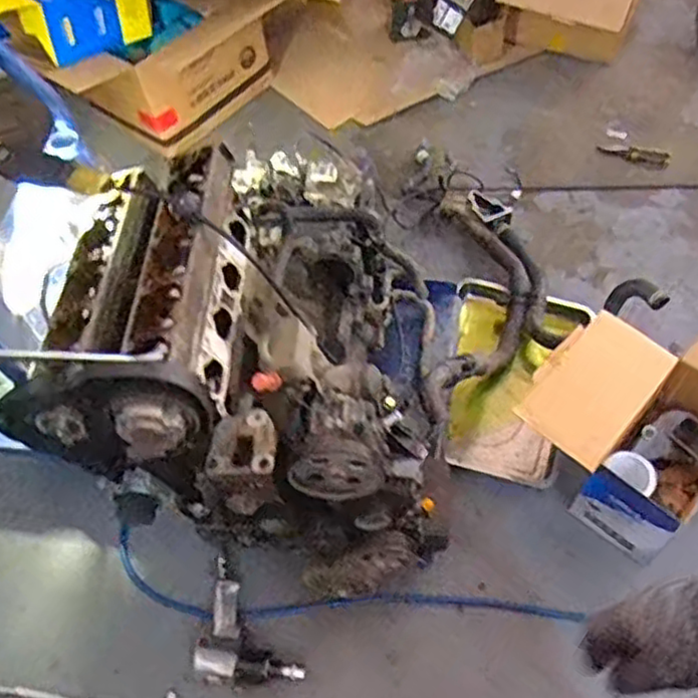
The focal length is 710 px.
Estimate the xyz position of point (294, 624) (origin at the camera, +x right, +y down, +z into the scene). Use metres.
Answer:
(-0.106, 0.539, 1.373)

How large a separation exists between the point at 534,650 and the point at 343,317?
75.4cm

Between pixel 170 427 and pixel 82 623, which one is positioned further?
pixel 82 623

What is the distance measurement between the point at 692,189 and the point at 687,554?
3.566ft

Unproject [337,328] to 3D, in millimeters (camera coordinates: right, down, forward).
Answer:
(-21, -39, 1410)

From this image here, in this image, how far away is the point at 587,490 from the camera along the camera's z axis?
4.412 ft

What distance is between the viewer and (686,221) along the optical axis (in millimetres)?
1923

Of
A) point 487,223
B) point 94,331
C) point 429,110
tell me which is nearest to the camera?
point 94,331

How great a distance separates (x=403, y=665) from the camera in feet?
4.43

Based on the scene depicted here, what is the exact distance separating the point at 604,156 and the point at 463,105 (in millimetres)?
482

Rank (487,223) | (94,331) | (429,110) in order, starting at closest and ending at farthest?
(94,331) → (487,223) → (429,110)

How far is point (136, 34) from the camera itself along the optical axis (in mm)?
2032

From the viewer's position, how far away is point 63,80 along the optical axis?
1950 millimetres

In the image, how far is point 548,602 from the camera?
1389mm

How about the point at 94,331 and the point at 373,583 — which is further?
the point at 373,583

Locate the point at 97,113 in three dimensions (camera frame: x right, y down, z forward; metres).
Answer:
(-0.743, -0.694, 2.196)

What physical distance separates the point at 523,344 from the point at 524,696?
76.5cm

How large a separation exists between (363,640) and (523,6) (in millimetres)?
1897

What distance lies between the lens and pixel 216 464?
0.93 meters

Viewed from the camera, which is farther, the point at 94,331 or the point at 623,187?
the point at 623,187

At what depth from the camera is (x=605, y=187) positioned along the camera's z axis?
2.00 m

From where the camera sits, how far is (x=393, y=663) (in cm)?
135.1

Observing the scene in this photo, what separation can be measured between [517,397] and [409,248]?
0.59m
